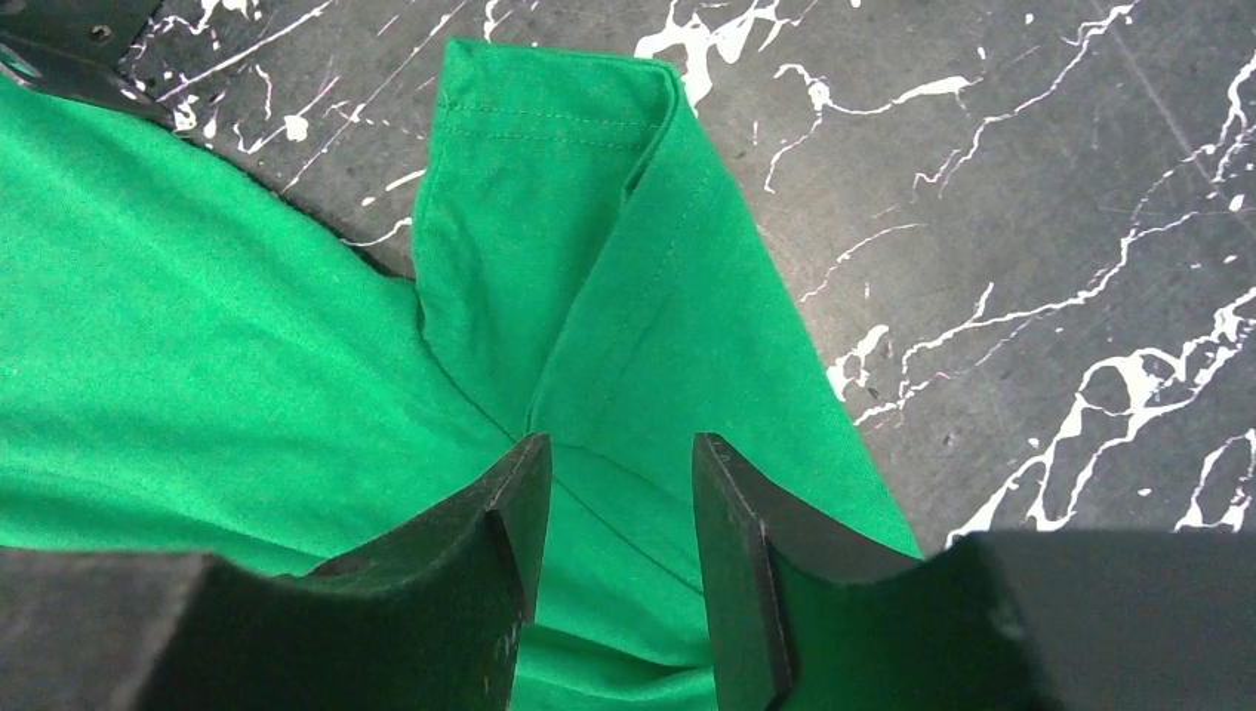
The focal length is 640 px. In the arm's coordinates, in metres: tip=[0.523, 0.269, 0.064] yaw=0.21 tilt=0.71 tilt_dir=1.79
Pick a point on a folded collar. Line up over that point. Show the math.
Folded collar: at (563, 178)
Going straight down, the gripper lands at: (621, 411)
Error right in the image ≈ -0.015 m
Error up in the image ≈ 0.064 m
Image right, in the arm's axes = (cos(yaw), sin(yaw)) = (cos(0.21), sin(0.21)) = (0.978, 0.208)
Image up, in the arm's axes = (-sin(yaw), cos(yaw)) = (-0.208, 0.978)
Move = error right × image right + error up × image up = -0.015 × (0.978, 0.208) + 0.064 × (-0.208, 0.978) = (-0.028, 0.059) m
Target = tip + move = (0.523, 0.269) + (-0.028, 0.059) = (0.495, 0.328) m
Distance to move = √((-0.028)² + 0.059²) = 0.065 m
Already lined up (within 0.02 m)? 0.065 ≥ 0.02, so no
